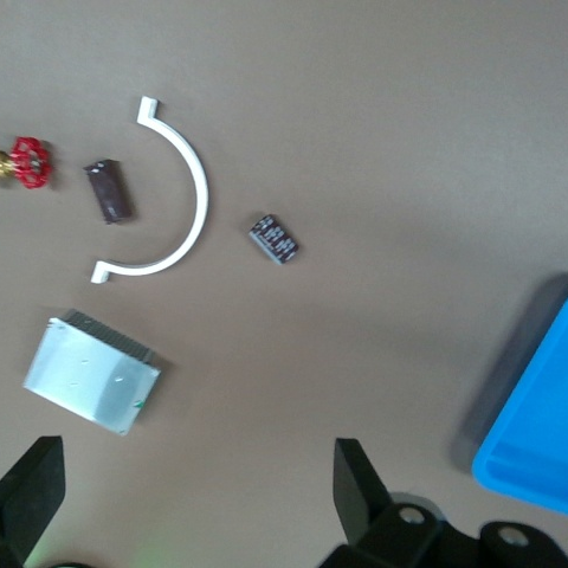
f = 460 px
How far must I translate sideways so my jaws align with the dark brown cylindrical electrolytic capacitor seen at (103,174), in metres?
Left by 0.115 m
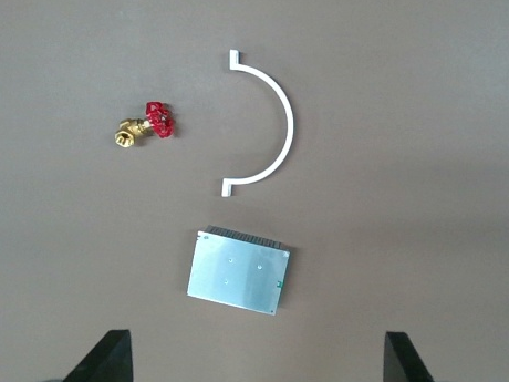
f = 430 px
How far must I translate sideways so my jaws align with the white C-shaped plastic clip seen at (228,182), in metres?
Left by 0.068 m
